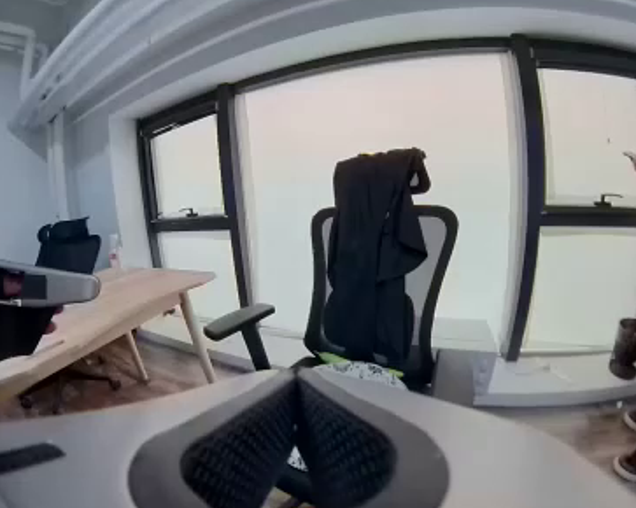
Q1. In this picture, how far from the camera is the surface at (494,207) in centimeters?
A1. ~121 cm

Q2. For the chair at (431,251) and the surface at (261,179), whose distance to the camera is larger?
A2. the surface at (261,179)

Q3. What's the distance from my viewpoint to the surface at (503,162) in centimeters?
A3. ~115 cm

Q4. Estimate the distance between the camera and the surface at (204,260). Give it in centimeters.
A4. ~186 cm

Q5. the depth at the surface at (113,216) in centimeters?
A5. ~167 cm

